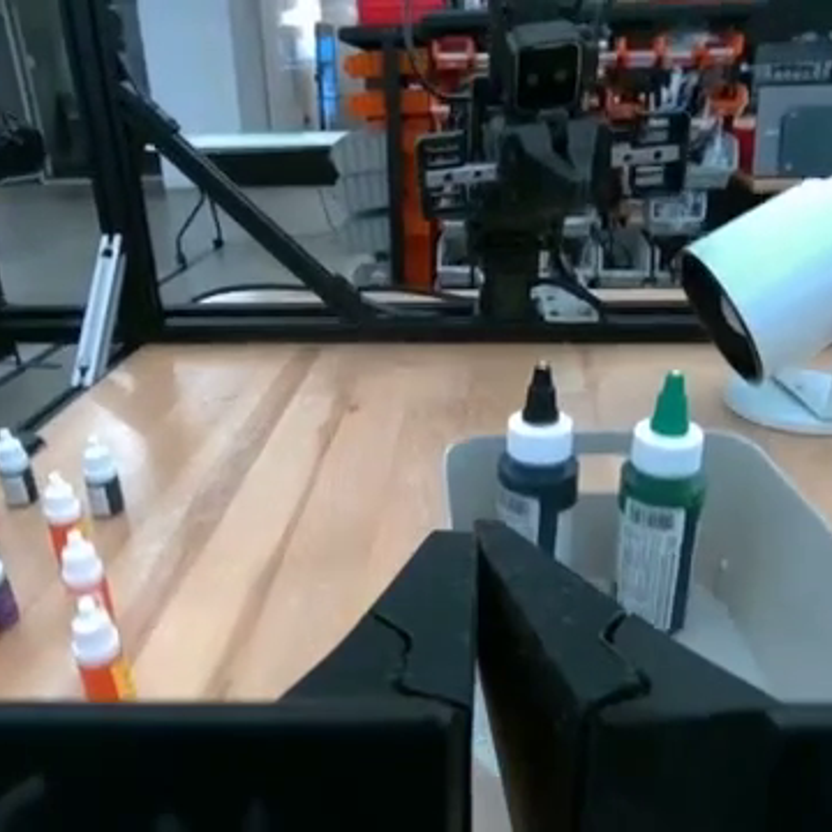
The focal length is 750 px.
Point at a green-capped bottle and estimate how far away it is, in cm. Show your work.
Location: (664, 488)
Edges: (619, 499), (700, 502)
Apparent span = √((700 - 619)² + (502 - 499)²) = 81 px
Real span ≈ 3.1 cm
Depth = focal length · real span / apparent span = 750 · 3.1 / 81 = 28.7 cm
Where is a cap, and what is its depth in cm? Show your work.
Location: (95, 634)
Edges: (95, 599), (95, 662)
Apparent span = 662 - 599 = 63 px
Real span ≈ 2.5 cm
Depth = focal length · real span / apparent span = 750 · 2.5 / 63 = 29.8 cm
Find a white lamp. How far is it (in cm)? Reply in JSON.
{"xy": [798, 276], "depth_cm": 46.4}
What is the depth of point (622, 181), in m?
0.52
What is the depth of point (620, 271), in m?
2.21
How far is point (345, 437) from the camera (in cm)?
53.3
